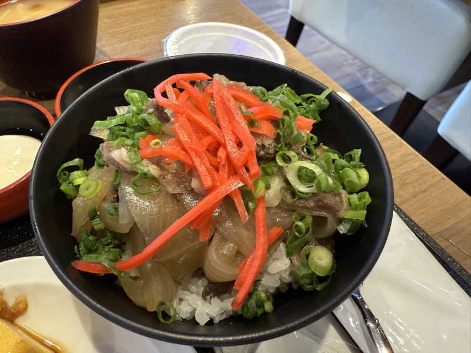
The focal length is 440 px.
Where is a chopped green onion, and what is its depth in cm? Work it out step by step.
Location: (309, 186)
Edge pixels: (286, 169), (333, 186)
Apparent size = sqrt((333 - 286)^2 + (186 - 169)^2) = 50 px
Actual size ≈ 2.1 cm
Depth = focal length * actual size / apparent size = 440 * 2.1 / 50 = 18.5 cm
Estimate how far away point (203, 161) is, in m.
0.175
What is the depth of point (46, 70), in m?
0.270
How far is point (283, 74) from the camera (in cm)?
22.5
